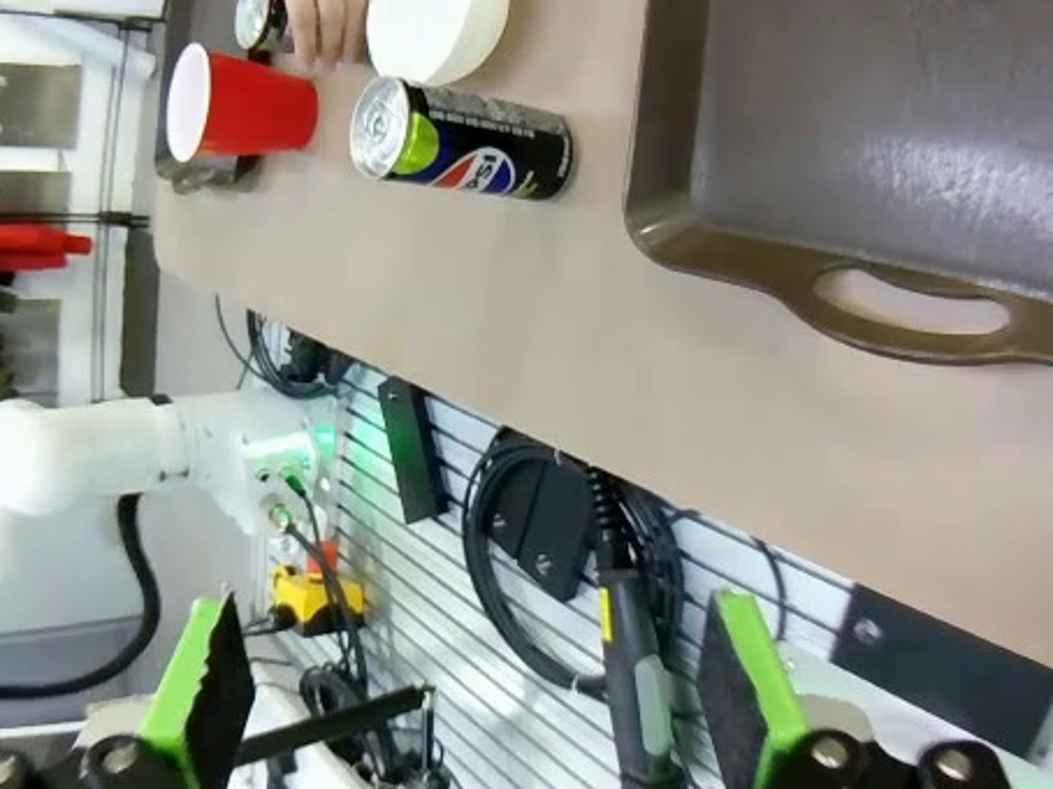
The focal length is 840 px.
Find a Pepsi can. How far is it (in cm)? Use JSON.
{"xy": [465, 142], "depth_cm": 40.6}
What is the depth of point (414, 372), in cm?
59.3
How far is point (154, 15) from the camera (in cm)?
368.6
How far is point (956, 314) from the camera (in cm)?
28.6
